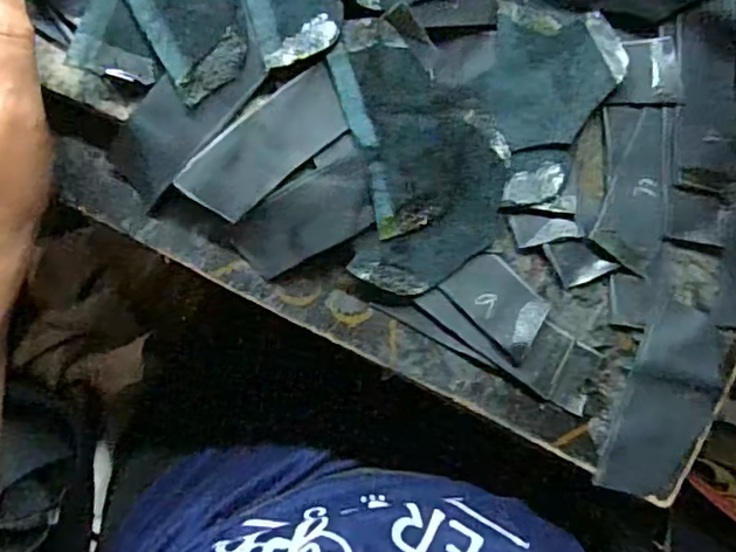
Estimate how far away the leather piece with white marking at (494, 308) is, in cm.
30.3
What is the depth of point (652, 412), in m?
0.313
